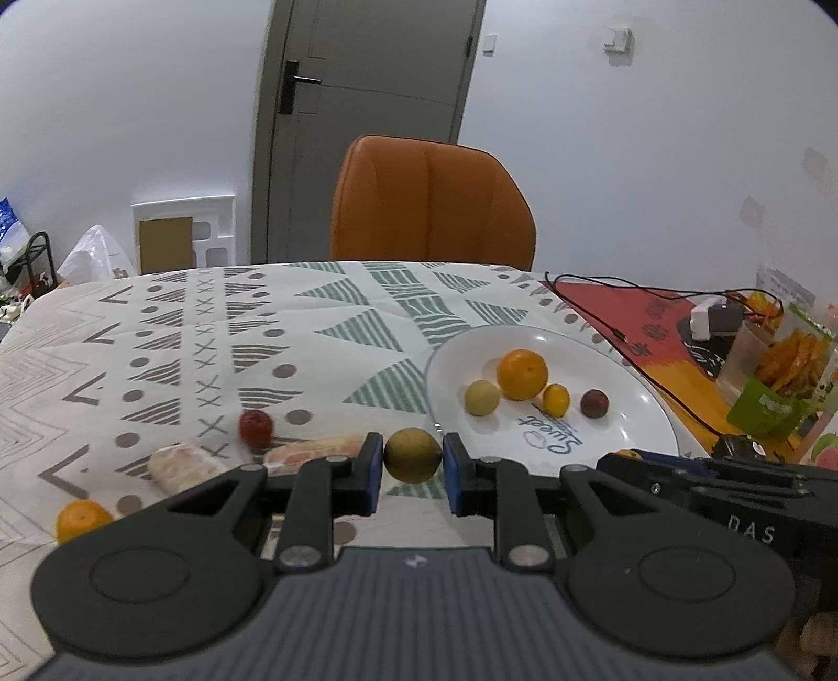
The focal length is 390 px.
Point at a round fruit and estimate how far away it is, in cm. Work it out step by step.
Pixel: (522, 370)
Edge pixels: (496, 375), (548, 375)
Apparent size = 548 − 496 = 52 px
Real size ≈ 4.2 cm
Depth = focal length × real size ÷ apparent size = 390 × 4.2 ÷ 52 = 31.5 cm
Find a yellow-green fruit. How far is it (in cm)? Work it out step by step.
Pixel: (411, 452)
Edge pixels: (412, 428), (412, 483)
Apparent size = 483 − 428 = 55 px
Real size ≈ 2.0 cm
Depth = focal length × real size ÷ apparent size = 390 × 2.0 ÷ 55 = 14.2 cm
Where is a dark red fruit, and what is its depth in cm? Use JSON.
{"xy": [254, 424], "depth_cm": 22.6}
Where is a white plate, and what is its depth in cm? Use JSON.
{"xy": [522, 434], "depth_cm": 28.3}
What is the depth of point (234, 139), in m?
1.256
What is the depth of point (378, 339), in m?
0.352
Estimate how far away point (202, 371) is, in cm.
27.4
